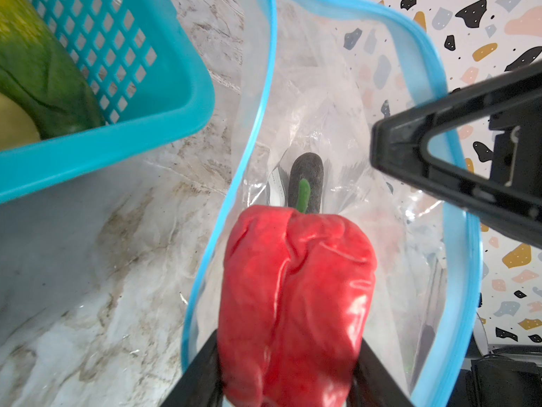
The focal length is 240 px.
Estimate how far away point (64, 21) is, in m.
0.151
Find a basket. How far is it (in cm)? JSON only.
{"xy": [115, 26], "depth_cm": 13.8}
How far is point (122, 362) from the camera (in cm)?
15.6
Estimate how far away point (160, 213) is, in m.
0.199
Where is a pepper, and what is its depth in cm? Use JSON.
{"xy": [299, 261], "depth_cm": 7.6}
